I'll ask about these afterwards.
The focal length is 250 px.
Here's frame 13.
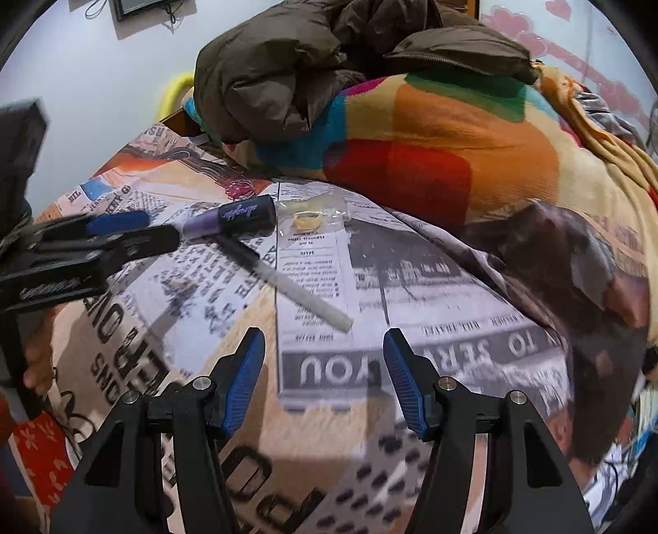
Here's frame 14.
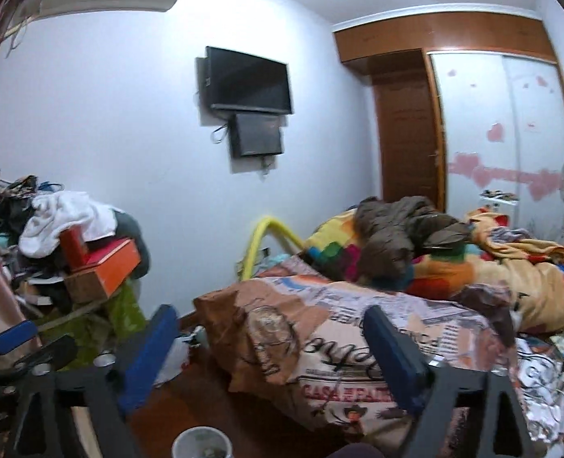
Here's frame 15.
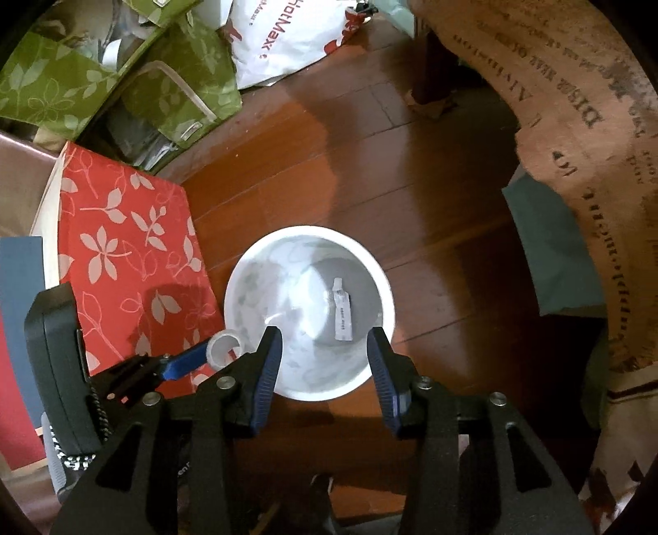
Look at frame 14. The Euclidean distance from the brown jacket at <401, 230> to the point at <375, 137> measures 258 cm.
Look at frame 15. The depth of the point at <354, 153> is 42 cm.
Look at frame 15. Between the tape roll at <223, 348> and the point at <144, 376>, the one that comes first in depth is the point at <144, 376>.
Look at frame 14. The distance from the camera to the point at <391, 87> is 260 cm.
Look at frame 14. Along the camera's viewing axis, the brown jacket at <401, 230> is 83 cm out.
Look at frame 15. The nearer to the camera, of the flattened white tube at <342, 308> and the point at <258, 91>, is the flattened white tube at <342, 308>.
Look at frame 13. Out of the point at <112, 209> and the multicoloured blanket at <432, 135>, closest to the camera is the multicoloured blanket at <432, 135>.
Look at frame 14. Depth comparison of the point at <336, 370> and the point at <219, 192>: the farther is the point at <219, 192>.
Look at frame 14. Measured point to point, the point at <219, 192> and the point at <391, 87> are 265 cm apart.
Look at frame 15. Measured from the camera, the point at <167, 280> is 36 cm away.
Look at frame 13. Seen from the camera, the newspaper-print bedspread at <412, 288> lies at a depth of 16 cm.
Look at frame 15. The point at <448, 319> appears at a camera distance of 37 cm.
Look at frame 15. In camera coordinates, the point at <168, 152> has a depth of 51 cm.
